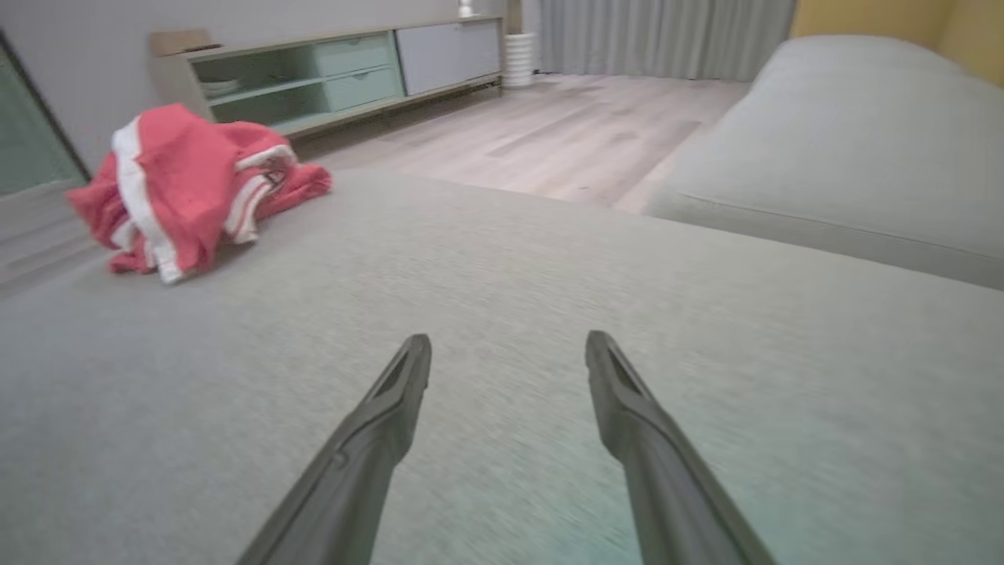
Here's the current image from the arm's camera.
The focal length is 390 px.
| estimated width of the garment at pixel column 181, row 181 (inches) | 7.1 |
